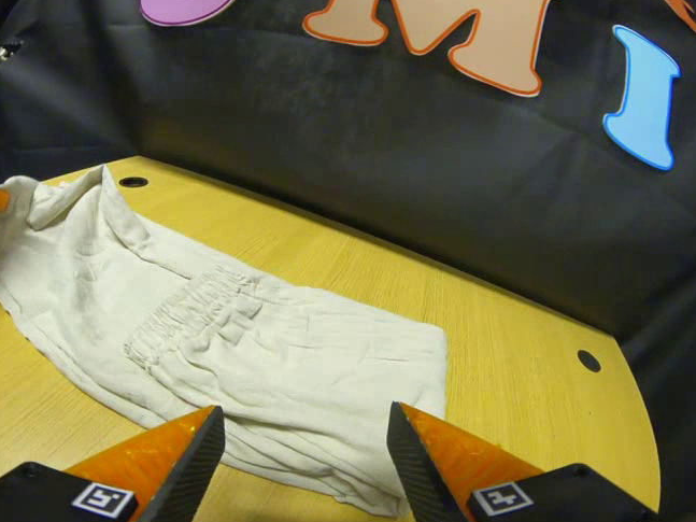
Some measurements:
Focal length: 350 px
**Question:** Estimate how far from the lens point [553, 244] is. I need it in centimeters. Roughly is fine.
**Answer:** 49 centimeters.

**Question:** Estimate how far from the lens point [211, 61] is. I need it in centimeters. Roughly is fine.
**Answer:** 45 centimeters.

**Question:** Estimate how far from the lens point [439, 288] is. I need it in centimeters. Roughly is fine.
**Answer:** 49 centimeters.

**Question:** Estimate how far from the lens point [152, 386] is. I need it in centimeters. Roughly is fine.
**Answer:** 19 centimeters.

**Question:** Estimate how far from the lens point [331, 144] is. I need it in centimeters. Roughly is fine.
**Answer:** 50 centimeters.

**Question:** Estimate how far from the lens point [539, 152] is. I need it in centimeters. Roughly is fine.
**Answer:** 43 centimeters.

